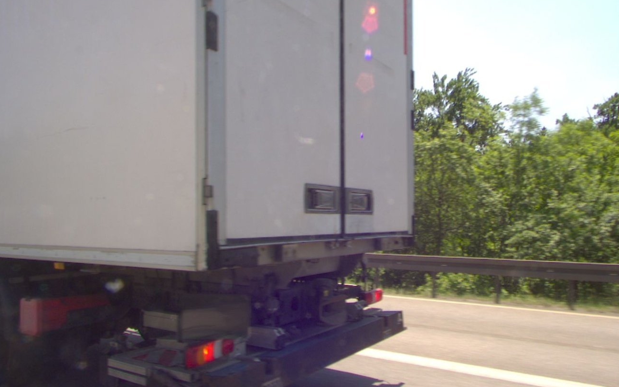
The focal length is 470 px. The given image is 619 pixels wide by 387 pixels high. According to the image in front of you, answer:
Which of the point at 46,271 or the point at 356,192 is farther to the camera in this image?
the point at 46,271

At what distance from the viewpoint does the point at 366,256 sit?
341 centimetres

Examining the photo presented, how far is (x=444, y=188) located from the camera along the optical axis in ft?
57.4

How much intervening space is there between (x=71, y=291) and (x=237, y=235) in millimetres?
2405

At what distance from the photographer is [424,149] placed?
14.1 feet

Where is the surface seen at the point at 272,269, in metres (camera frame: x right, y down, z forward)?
(-0.19, 0.38, 2.44)

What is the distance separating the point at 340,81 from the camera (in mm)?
3139

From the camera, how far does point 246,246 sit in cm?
231

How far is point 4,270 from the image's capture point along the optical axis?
154 inches

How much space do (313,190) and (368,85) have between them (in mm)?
1076

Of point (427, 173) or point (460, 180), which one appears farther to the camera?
point (460, 180)

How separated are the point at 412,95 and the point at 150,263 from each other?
2579 mm

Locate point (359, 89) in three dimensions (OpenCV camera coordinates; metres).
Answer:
(0.36, -0.71, 3.34)

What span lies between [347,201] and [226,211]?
1009mm

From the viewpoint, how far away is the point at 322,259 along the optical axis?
2.85 metres

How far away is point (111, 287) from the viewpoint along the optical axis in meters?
4.43

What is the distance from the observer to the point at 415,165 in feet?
13.5

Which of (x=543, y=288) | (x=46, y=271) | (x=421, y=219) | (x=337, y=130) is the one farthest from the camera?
(x=543, y=288)

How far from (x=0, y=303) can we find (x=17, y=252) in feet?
1.50

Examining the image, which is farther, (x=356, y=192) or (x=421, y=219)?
(x=421, y=219)

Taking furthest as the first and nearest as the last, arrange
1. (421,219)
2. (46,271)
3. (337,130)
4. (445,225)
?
(445,225)
(421,219)
(46,271)
(337,130)

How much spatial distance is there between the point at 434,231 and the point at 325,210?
1.86 m

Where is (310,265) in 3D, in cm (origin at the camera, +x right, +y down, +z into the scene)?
(1, 41, 281)
